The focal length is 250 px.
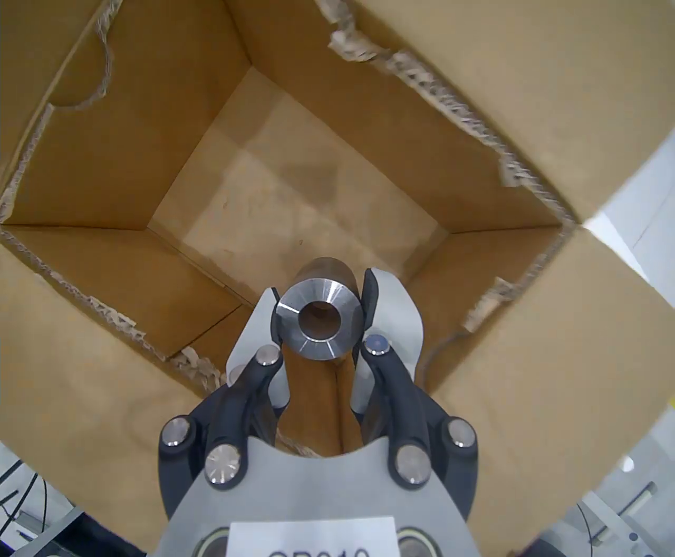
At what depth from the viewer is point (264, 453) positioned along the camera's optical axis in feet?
0.200

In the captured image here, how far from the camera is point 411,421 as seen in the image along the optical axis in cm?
6.5

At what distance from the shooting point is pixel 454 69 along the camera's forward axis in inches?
5.31

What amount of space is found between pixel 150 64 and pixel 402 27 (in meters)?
0.176

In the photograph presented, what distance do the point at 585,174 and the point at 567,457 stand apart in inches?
7.48

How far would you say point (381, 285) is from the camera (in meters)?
0.105

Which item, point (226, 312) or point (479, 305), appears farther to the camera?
point (226, 312)

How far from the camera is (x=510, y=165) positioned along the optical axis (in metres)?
0.146

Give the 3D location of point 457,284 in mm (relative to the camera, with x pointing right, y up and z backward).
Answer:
(113, -6, -217)

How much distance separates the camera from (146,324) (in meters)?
0.177

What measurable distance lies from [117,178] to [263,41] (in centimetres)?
17.5

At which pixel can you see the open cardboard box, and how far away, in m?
(379,137), 0.224 m

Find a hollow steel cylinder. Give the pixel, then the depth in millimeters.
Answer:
(320, 337), 104 millimeters

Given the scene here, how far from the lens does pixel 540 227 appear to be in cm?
17.1

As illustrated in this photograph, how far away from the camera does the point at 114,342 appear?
0.153 meters

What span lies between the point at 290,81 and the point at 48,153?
8.16 inches

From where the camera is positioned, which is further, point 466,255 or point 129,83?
point 466,255

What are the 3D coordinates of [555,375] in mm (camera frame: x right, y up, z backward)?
(152, -64, -160)

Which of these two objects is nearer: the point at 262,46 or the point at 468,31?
the point at 468,31
